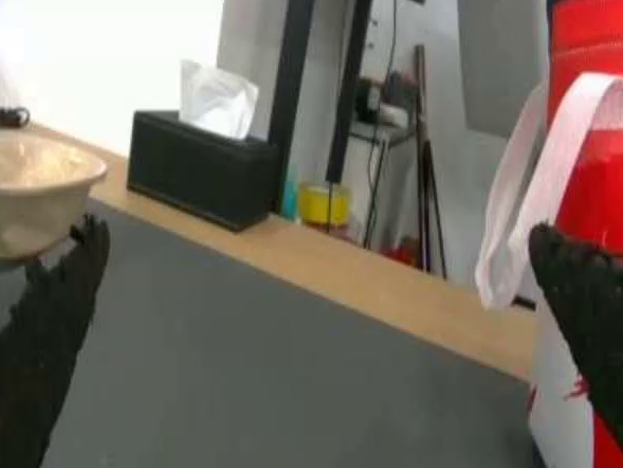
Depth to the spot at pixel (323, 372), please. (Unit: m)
0.484 m

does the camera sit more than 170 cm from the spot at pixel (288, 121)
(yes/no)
No

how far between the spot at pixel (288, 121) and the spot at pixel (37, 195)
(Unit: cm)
61.1 cm

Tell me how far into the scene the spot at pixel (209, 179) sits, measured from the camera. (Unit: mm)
759 mm

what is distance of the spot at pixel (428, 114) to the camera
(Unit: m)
2.966 m

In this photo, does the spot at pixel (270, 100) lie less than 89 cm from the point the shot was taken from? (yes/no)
No

